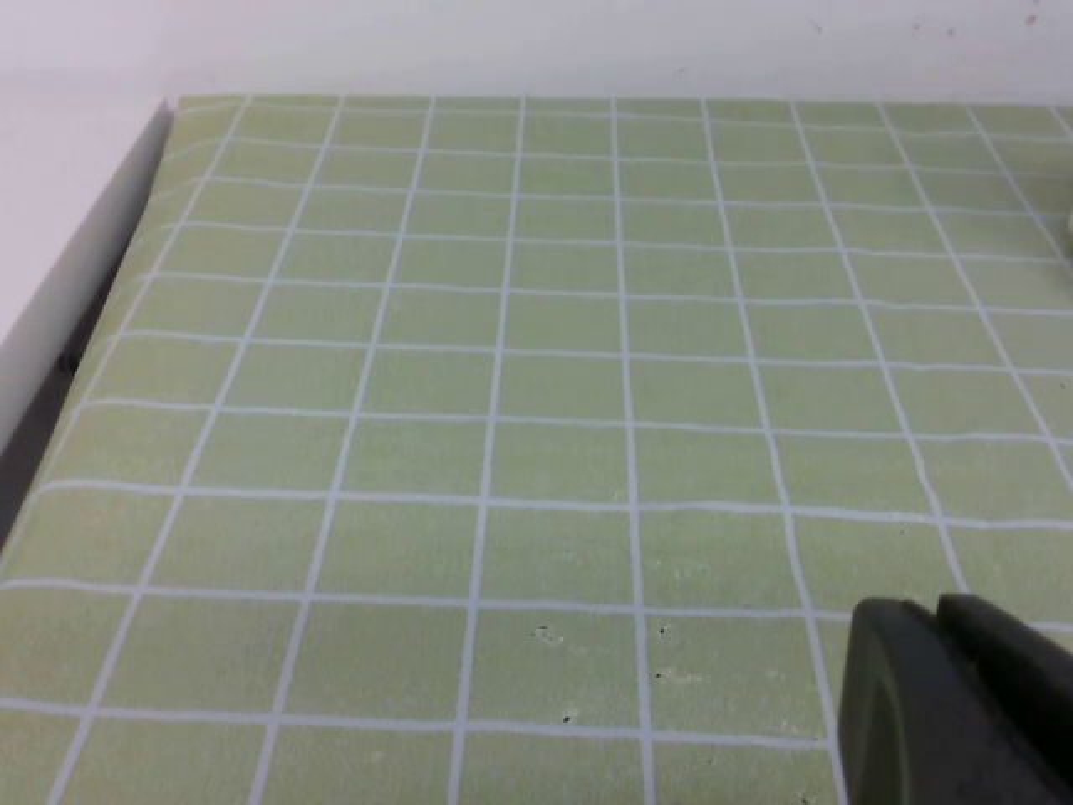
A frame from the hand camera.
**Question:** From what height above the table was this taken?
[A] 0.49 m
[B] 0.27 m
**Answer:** B

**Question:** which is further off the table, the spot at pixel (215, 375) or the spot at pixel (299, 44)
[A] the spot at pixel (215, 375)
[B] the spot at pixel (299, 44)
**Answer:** B

